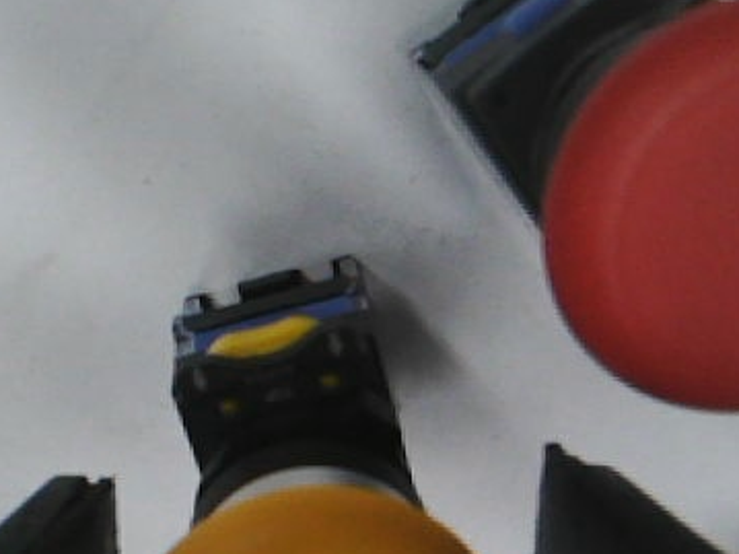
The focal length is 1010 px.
1. Distance of point (694,342) from the lens?
A) 0.02 m B) 0.01 m C) 0.05 m D) 0.09 m
D)
2. Could you tell me how far apart point (647,299) and point (486,87) really are?
A) 0.08 m B) 0.31 m C) 0.04 m D) 0.16 m
C)
3. How far back from point (213,425) is point (490,351) along the optical axis?
A) 0.02 m B) 0.04 m
B)
4. point (217,266) further than 0.09 m from cam
A) Yes B) No
A)
